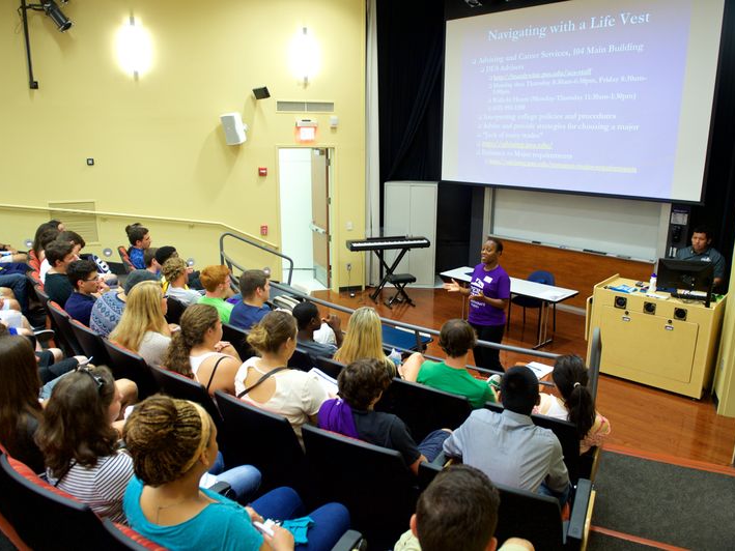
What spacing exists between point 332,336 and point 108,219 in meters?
5.12

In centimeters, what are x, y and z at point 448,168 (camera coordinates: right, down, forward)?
(123, -163, 905)

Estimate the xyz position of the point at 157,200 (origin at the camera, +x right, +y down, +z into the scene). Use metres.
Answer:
(-2.96, -1.06, 8.44)

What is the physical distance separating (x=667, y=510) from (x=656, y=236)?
4.34 meters

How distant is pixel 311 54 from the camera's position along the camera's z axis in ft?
28.5

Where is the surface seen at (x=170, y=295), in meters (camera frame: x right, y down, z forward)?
(-1.57, 0.16, 4.79)

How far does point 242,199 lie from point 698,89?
19.6 feet

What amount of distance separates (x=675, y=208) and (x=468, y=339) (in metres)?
4.82

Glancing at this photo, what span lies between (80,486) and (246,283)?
7.58 feet

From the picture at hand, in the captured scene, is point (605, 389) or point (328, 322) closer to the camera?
point (328, 322)

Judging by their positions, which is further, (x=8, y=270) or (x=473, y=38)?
(x=473, y=38)

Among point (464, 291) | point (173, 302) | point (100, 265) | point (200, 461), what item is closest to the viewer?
point (200, 461)

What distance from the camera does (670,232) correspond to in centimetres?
704

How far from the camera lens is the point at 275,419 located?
8.61 ft

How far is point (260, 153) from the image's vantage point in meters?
8.75

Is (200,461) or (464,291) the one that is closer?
(200,461)

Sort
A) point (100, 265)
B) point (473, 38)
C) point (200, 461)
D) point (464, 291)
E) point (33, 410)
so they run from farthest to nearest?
point (473, 38), point (100, 265), point (464, 291), point (33, 410), point (200, 461)

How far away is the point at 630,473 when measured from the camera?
164 inches

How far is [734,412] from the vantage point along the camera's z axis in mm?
5351

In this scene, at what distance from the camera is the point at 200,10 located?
8.16 m

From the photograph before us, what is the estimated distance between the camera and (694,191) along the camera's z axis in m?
6.49

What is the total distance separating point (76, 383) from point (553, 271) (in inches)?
284

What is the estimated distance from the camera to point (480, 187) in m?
9.18
